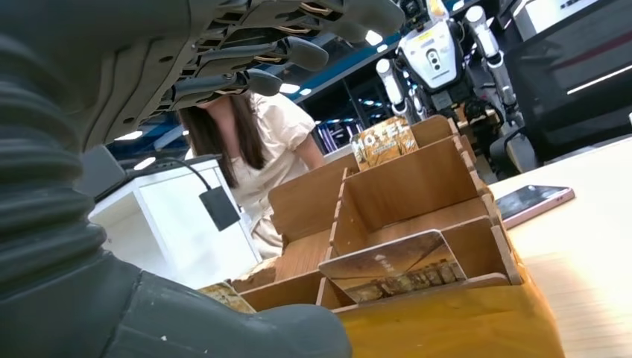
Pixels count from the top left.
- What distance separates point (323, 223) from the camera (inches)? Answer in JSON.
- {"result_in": 12.2}
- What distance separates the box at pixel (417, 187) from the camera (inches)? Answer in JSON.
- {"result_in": 9.5}
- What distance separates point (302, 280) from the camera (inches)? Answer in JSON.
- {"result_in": 7.4}
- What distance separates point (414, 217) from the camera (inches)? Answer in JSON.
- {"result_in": 9.8}
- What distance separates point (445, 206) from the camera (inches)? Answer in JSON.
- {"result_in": 9.4}
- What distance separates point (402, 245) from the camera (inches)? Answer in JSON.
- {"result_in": 4.6}
